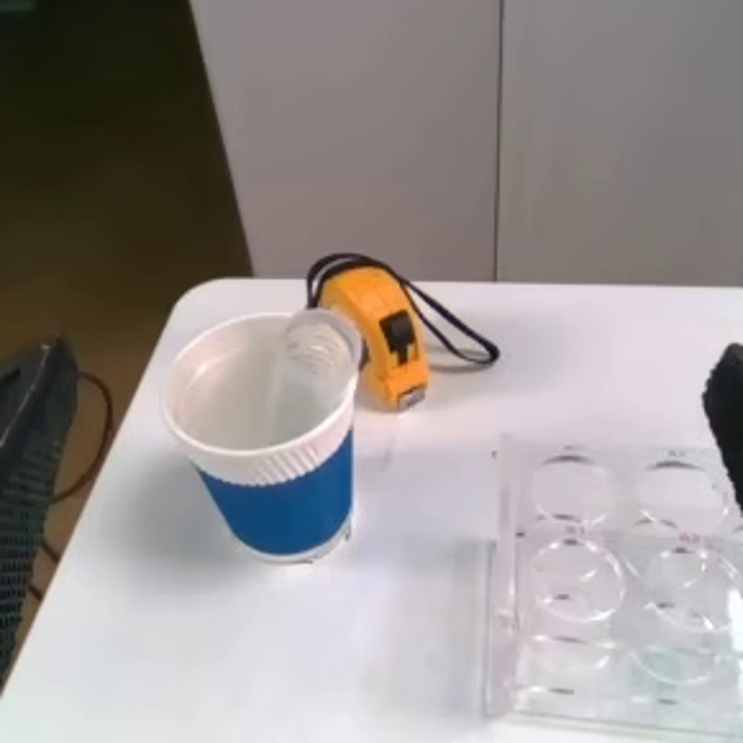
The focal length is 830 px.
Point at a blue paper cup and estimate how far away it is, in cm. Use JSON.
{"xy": [265, 439], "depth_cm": 31.5}
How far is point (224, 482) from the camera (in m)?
0.324
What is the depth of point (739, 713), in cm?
29.9
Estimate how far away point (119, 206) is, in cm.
198.8
